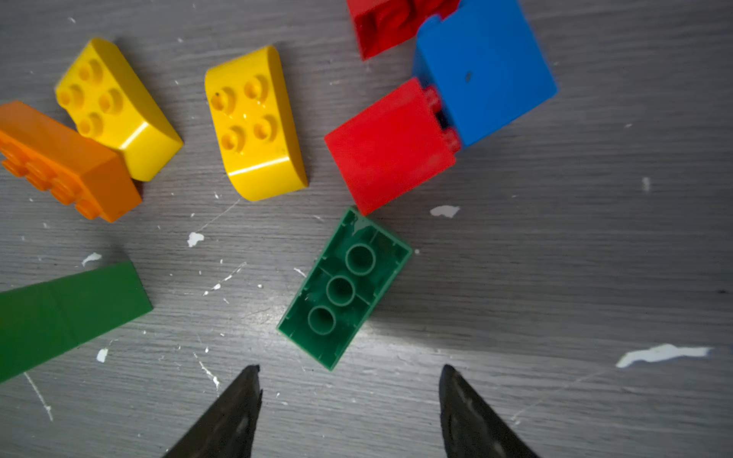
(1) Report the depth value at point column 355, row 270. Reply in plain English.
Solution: Measured from the camera, point column 355, row 270 is 4.3 in away.
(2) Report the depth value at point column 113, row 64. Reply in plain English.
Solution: Measured from the camera, point column 113, row 64 is 5.0 in away.
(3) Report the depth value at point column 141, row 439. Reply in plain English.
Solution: Measured from the camera, point column 141, row 439 is 6.8 in away.
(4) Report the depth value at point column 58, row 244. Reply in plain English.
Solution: Measured from the camera, point column 58, row 244 is 6.5 in away.
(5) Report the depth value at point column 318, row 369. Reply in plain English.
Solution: Measured from the camera, point column 318, row 369 is 5.7 in away.
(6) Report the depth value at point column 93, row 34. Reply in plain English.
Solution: Measured from the camera, point column 93, row 34 is 5.6 in away.
